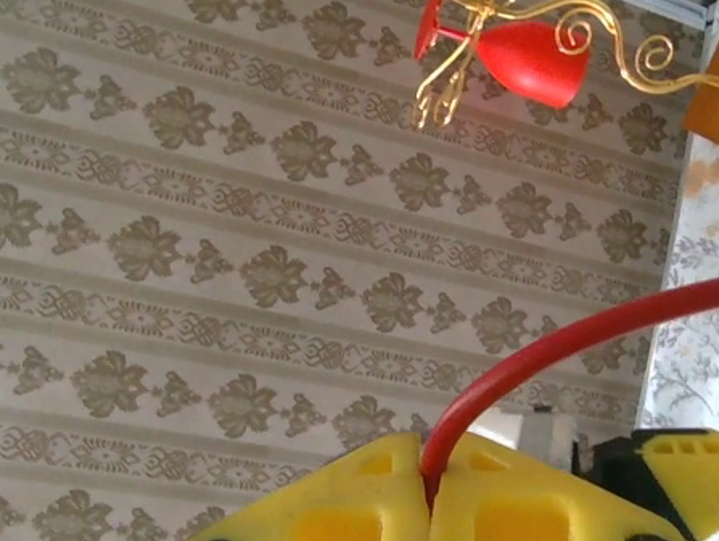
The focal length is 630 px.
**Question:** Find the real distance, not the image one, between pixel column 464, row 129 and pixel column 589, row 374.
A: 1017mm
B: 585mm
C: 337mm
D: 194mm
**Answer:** C

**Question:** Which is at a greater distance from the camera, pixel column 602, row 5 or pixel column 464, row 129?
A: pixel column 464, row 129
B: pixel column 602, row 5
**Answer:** A

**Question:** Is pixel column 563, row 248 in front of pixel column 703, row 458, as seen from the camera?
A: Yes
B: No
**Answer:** B

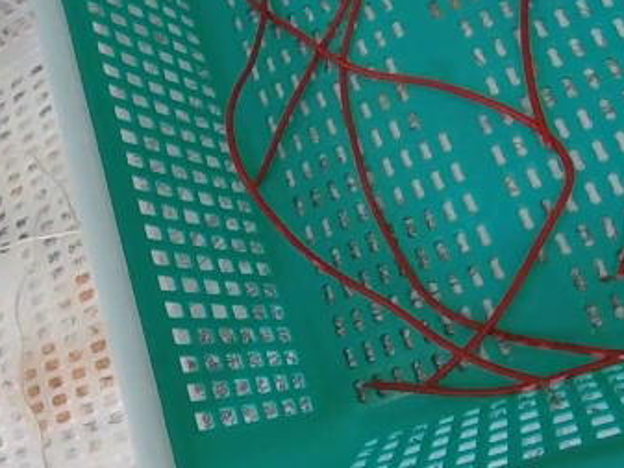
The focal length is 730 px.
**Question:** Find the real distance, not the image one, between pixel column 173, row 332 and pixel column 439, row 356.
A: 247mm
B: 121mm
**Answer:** B

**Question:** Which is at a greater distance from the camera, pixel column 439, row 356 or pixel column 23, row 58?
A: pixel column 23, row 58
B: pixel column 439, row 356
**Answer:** A

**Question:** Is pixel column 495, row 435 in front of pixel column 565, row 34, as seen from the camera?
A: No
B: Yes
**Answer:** B

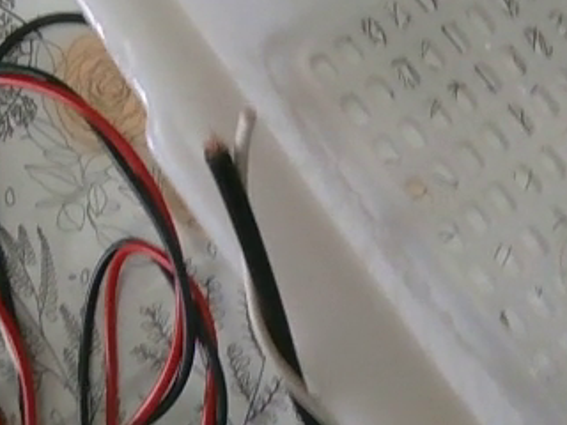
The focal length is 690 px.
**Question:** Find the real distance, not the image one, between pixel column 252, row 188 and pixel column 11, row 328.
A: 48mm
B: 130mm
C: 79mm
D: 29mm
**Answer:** B

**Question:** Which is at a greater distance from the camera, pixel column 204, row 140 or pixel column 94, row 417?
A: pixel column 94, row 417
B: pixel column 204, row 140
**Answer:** A

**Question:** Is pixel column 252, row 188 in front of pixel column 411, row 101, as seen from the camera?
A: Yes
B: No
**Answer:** A

